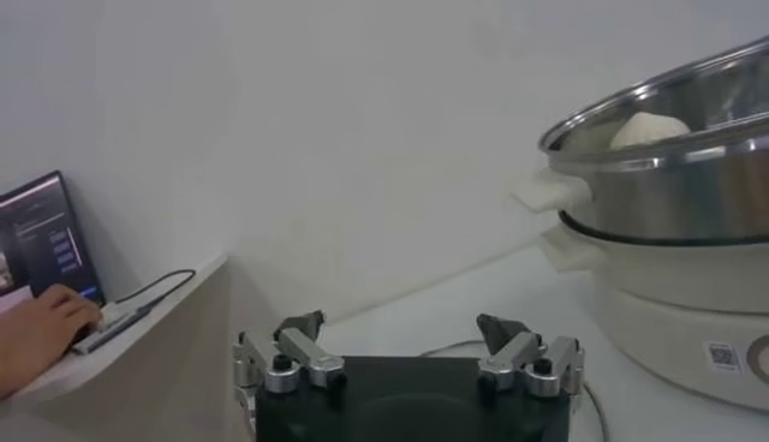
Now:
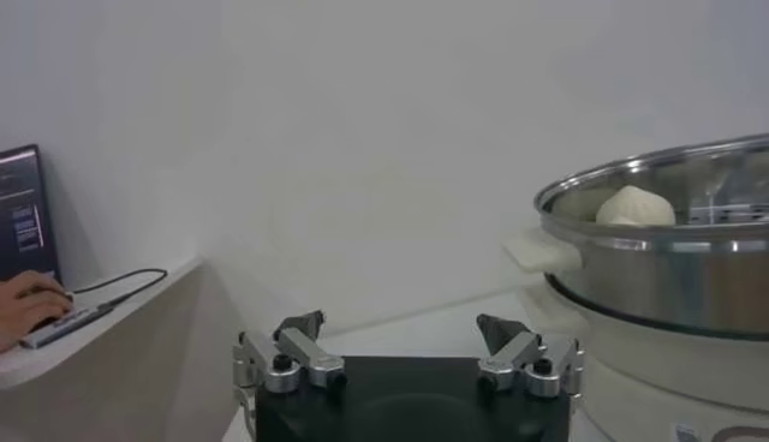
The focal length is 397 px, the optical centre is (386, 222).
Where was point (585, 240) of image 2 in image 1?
[593, 171]
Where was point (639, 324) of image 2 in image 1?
[657, 246]
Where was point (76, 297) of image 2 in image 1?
[115, 305]
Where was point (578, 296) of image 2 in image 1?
[594, 229]
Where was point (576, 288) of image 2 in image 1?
[590, 222]
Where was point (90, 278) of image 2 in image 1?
[129, 287]
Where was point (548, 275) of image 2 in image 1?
[561, 214]
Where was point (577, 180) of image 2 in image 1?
[583, 117]
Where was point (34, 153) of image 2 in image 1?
[58, 179]
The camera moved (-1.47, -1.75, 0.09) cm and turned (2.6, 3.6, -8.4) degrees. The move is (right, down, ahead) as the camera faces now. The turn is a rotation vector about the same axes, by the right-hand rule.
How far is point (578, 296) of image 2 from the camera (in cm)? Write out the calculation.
Match in image 1: (594, 229)
Lens distortion: small
With the camera's turn undone = (594, 229) rotated by (-2.6, -3.6, 8.4) degrees = (559, 274)
Disparity in y = 274 - 296 = -22 px
Pixels from centre = 274 - 222 = 52 px
Depth = (focal length × move down - pixels from centre × move ahead) / disparity = (397 × (-1.75) - 52 × 0.09) / (-22) = (-694.75 - 4.68) / (-22) = -699.43 / (-22) = 31.8 cm
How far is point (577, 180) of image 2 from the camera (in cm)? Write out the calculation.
Match in image 1: (583, 117)
Lens distortion: small
With the camera's turn undone = (583, 117) rotated by (-2.6, -3.6, 8.4) degrees = (563, 166)
Disparity in x = 563 - 577 = -14 px
Pixels from centre = 563 - 386 = 177 px
Depth = (focal length × move right - pixels from centre × move ahead) / disparity = (397 × (-1.47) - 177 × 0.09) / (-14) = (-583.59 - 15.93) / (-14) = -599.52 / (-14) = 42.8 cm
